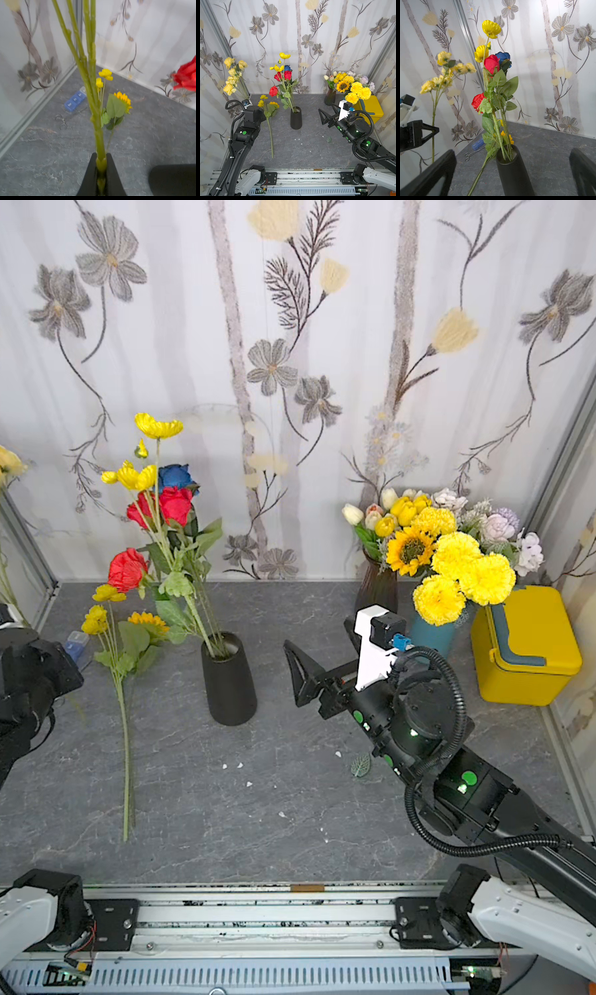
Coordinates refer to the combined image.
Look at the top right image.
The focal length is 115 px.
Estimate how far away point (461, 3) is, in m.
0.759
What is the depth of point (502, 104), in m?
0.368
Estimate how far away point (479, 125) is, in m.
0.905
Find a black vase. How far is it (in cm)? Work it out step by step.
Pixel: (513, 172)
Edge pixels: (500, 177), (526, 169)
Span in pixels = √((526 − 500)² + (177 − 169)²) = 27 px
Physical span ≈ 8.2 cm
Depth = focal length × physical span / span in pixels = 115 × 8.2 / 27 = 34.9 cm
